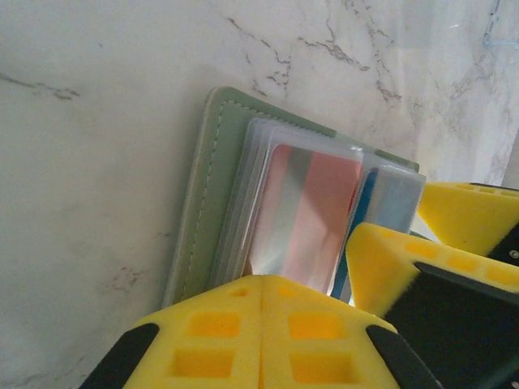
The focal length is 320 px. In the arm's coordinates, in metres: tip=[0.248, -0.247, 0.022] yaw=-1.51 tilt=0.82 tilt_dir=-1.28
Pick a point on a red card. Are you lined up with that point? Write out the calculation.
Red card: pixel (312, 211)
Spot straight below the gripper: (230, 272)
Offset right in the picture ~ 0.022 m
Offset up in the picture ~ 0.020 m
Picture right, in the arm's axes = (cos(yaw), sin(yaw)) = (cos(-1.51), sin(-1.51)) = (0.061, -0.998)
Picture up, in the arm's axes = (-sin(yaw), cos(yaw)) = (0.998, 0.061)
Move = offset right * picture right + offset up * picture up = 0.022 * (0.061, -0.998) + 0.020 * (0.998, 0.061) = (0.021, -0.021) m
Goal = tip + move = (0.248, -0.247) + (0.021, -0.021) = (0.269, -0.268) m
Length of the move = sqrt(0.021**2 + (-0.021)**2) = 0.030 m
Lined up (within 0.02 m)? 0.030 >= 0.02, so no
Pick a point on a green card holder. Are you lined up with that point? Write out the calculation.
Green card holder: pixel (203, 186)
Spot straight below the gripper: (230, 272)
Offset right in the picture ~ -0.012 m
Offset up in the picture ~ 0.034 m
Picture right, in the arm's axes = (cos(yaw), sin(yaw)) = (cos(-1.51), sin(-1.51)) = (0.061, -0.998)
Picture up, in the arm's axes = (-sin(yaw), cos(yaw)) = (0.998, 0.061)
Move = offset right * picture right + offset up * picture up = -0.012 * (0.061, -0.998) + 0.034 * (0.998, 0.061) = (0.033, 0.014) m
Goal = tip + move = (0.248, -0.247) + (0.033, 0.014) = (0.281, -0.233) m
Length of the move = sqrt(0.033**2 + 0.014**2) = 0.036 m
Lined up (within 0.02 m)? 0.036 >= 0.02, so no
